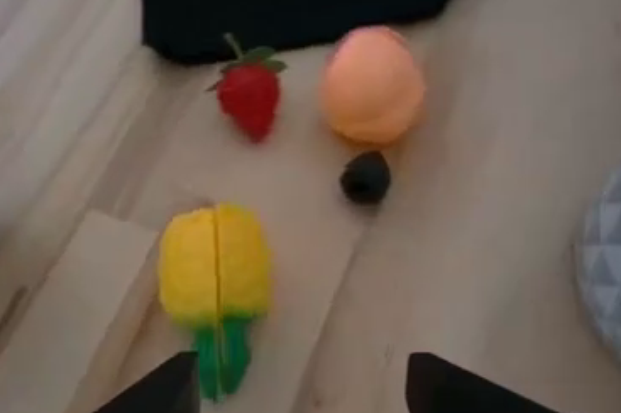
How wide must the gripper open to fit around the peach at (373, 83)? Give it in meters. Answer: 0.05 meters
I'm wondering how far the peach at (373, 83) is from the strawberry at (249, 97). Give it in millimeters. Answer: 62 millimeters
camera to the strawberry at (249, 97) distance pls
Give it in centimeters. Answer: 27 centimeters
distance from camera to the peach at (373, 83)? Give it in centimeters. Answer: 24 centimeters
